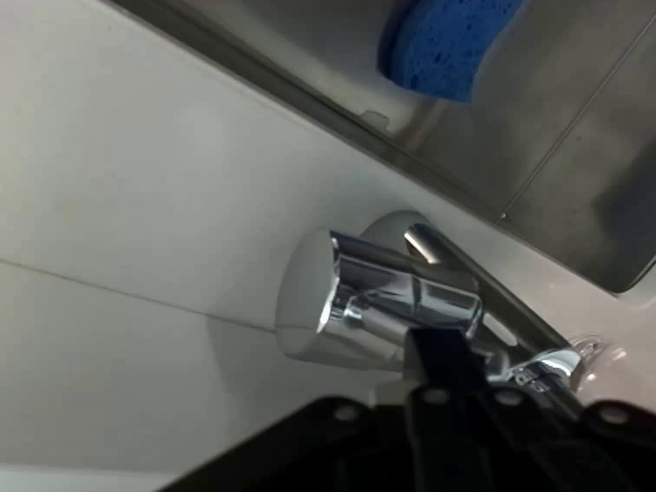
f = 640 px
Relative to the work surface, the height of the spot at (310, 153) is 0 cm.
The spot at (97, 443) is 9 cm above the work surface.
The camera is 22 cm above the work surface.
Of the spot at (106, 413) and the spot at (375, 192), the spot at (106, 413) is higher.
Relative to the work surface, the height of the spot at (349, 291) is 8 cm.
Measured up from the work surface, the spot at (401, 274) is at 7 cm.
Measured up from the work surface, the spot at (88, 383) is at 6 cm.
